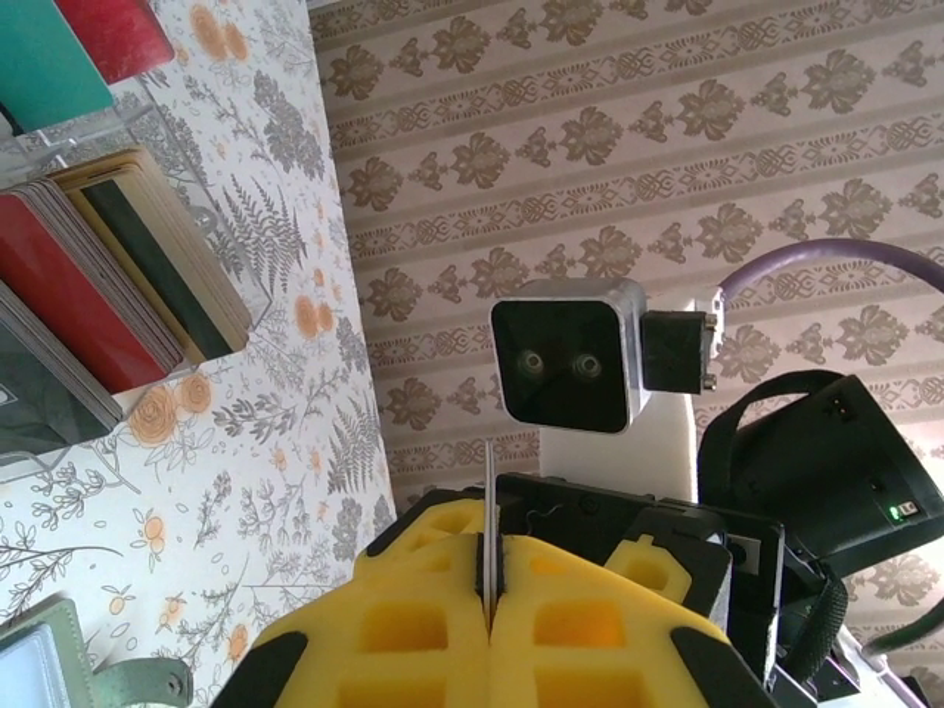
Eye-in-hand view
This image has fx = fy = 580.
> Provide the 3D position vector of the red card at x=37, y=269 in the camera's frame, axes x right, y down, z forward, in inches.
-6.0, -1.2, 7.8
